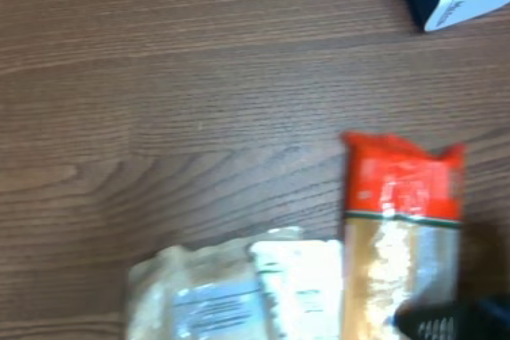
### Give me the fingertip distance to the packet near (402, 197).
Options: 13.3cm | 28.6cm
28.6cm

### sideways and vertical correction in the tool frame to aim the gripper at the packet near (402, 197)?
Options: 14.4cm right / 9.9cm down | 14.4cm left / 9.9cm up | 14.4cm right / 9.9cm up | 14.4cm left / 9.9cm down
14.4cm right / 9.9cm down

